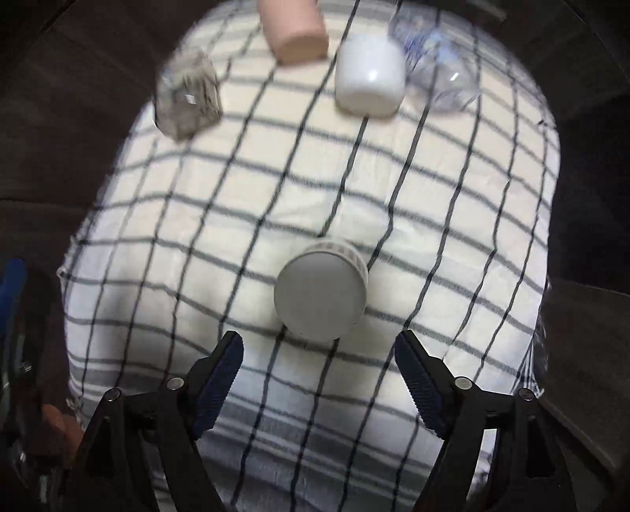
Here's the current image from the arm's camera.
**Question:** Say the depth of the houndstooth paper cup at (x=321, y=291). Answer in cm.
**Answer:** 13.1

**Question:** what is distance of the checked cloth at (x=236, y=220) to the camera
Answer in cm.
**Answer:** 22.4

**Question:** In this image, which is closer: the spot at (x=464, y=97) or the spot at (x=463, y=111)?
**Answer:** spot at (x=464, y=97)

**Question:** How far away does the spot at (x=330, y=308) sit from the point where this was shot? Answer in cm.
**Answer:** 13.1

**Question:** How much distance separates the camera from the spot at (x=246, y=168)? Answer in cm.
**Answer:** 22.0

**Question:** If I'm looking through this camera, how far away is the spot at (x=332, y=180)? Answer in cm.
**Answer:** 21.7

